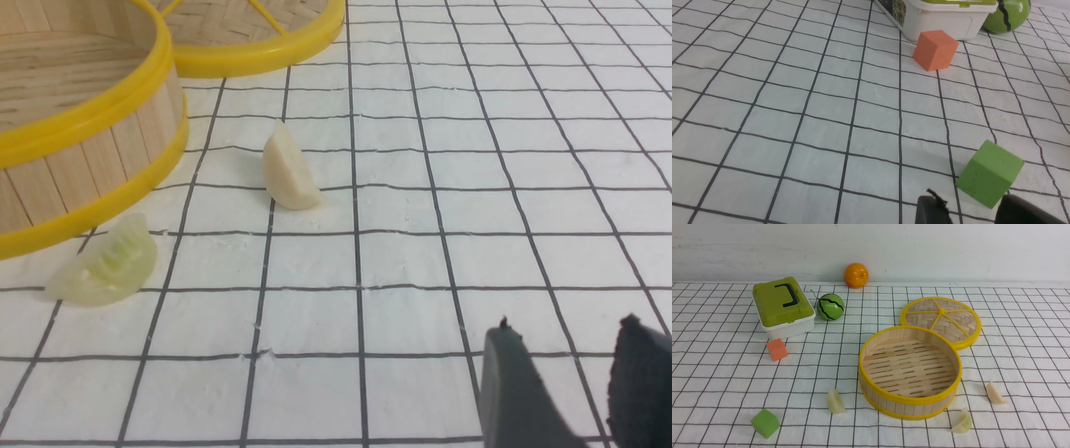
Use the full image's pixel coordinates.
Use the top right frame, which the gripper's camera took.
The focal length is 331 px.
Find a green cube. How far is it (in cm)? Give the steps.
Position in the image: (991, 172)
Edges: (974, 197), (1005, 150)
Size in the image = sqrt((1005 - 974)^2 + (197 - 150)^2) = 56 px
Physical size: about 4.8 cm
Distance from the camera = focal length * physical size / size in the image = 331 * 4.8 / 56 = 28.4 cm
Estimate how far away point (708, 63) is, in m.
0.36
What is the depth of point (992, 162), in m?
0.27
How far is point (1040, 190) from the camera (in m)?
0.31
